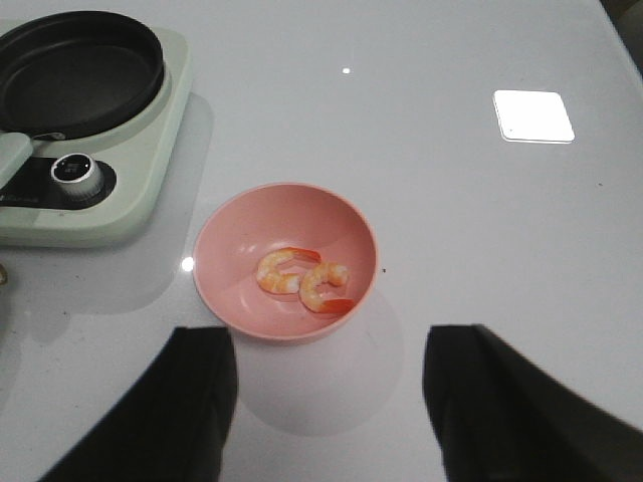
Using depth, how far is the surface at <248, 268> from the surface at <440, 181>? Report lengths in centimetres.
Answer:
About 20.7 cm apart.
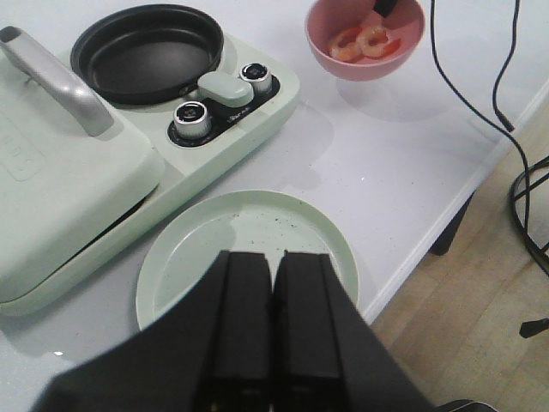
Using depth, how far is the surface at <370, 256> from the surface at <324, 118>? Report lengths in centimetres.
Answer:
About 18.5 cm apart.
